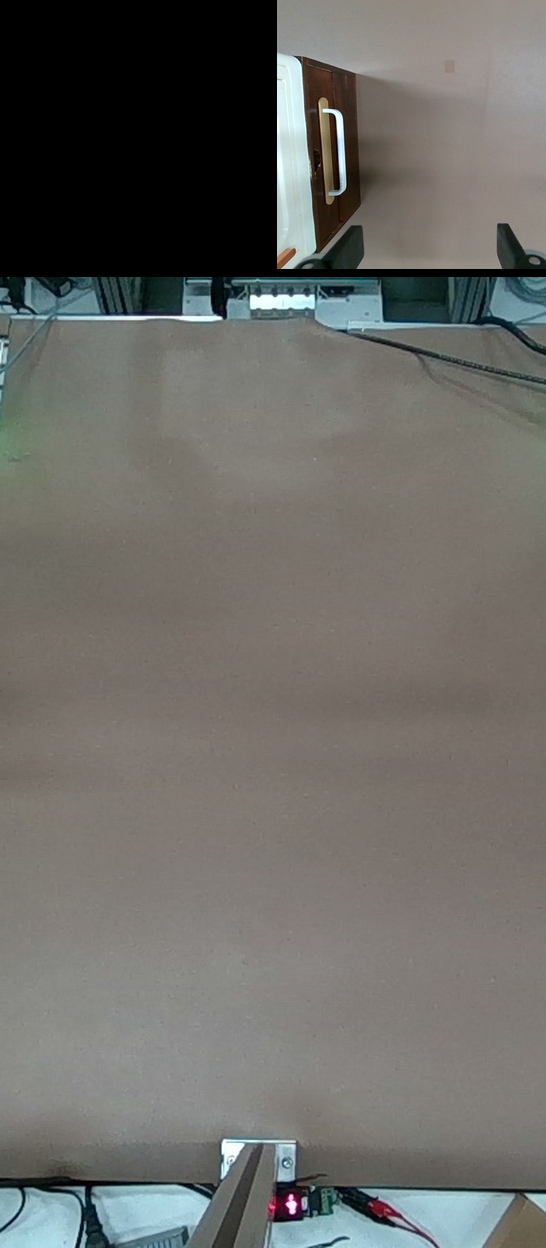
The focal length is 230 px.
**Question:** If the end effector travels 40 cm straight along where it's pointed, does it stop short of the handle seen at <342, 151>? Format: JSON
**Answer:** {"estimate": false}

**Question:** If the end effector travels 21 cm straight along where it's pointed, does it stop short of the copper bar seen at <281, 261>? Format: JSON
**Answer:** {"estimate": false}

**Question:** Say whether the copper bar seen at <281, 261> is left of the gripper. Format: JSON
**Answer:** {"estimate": true}

**Question:** Is the handle seen at <342, 151> located at the right of the gripper, in this picture? Format: JSON
**Answer:** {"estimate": false}

